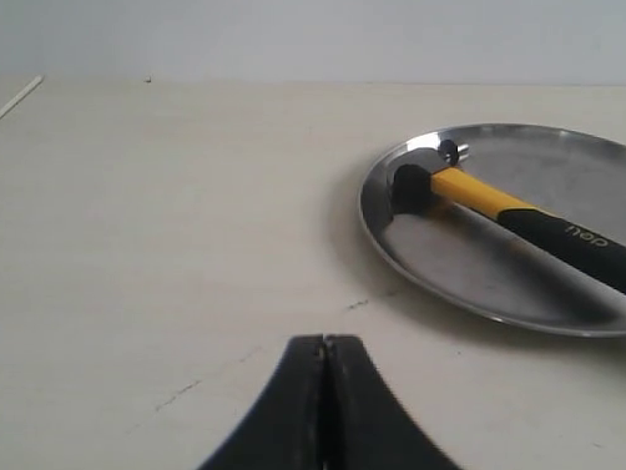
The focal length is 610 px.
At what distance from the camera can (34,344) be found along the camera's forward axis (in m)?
0.35

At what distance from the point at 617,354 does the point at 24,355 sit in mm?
324

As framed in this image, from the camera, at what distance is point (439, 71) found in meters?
0.66

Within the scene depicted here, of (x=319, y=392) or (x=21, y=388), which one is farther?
(x=21, y=388)

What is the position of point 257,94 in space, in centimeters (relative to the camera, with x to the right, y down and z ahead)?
(-6.0, -15.2, 65.6)

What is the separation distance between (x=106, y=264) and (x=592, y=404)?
30.1cm

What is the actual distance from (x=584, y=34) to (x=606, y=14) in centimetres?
2.7

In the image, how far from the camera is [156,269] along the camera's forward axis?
405 mm

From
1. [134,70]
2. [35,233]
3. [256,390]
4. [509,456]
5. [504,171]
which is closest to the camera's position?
[509,456]

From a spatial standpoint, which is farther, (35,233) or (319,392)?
(35,233)

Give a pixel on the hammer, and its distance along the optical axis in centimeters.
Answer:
(548, 226), 37.5 centimeters

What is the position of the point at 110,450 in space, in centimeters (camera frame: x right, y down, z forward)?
(-9.4, 10.1, 29.3)

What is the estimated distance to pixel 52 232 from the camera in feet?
1.46

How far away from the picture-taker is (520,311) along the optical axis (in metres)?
0.36

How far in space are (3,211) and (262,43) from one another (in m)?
0.32

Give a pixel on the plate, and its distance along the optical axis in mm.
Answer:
[622, 183], 478 mm

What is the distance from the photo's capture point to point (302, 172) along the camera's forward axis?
20.18 inches

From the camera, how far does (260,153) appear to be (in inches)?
21.31

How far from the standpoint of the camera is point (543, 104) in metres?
0.62
